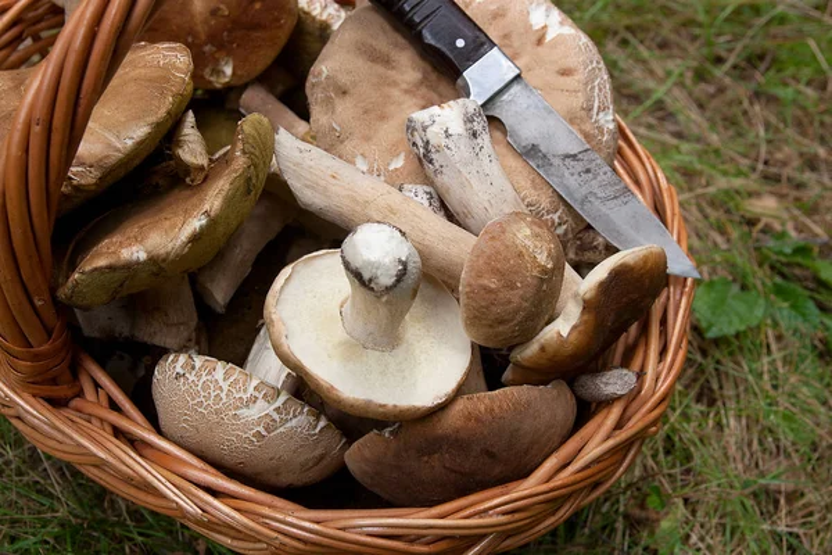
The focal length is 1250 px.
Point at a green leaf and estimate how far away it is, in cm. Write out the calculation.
Location: (727, 308)
Edge pixels: (694, 304), (764, 312)
Apparent span = sqrt((764 - 694)**2 + (312 - 304)**2) = 70 px
Physical span ~ 4.0 cm
Distance from the camera = focal length * physical span / apparent span = 1250 * 4.0 / 70 = 71.4 cm
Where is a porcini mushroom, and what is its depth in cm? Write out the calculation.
Location: (444, 237)
Edge pixels: (278, 163), (644, 312)
Apparent span = sqrt((644 - 278)**2 + (312 - 163)**2) = 395 px
Physical span ~ 16.1 cm
Distance from the camera = focal length * physical span / apparent span = 1250 * 16.1 / 395 = 50.9 cm
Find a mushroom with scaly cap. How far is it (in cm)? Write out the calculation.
Location: (244, 422)
Edge pixels: (153, 379), (339, 468)
Apparent span = sqrt((339 - 153)**2 + (468 - 379)**2) = 206 px
Physical span ~ 7.9 cm
Distance from the camera = focal length * physical span / apparent span = 1250 * 7.9 / 206 = 47.9 cm
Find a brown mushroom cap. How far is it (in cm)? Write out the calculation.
Location: (465, 446)
Edge pixels: (359, 479), (576, 410)
Apparent span = sqrt((576 - 359)**2 + (479 - 410)**2) = 228 px
Physical span ~ 8.6 cm
Distance from the camera = focal length * physical span / apparent span = 1250 * 8.6 / 228 = 47.1 cm
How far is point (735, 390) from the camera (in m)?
0.683
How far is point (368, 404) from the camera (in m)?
0.455
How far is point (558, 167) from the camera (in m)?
0.541
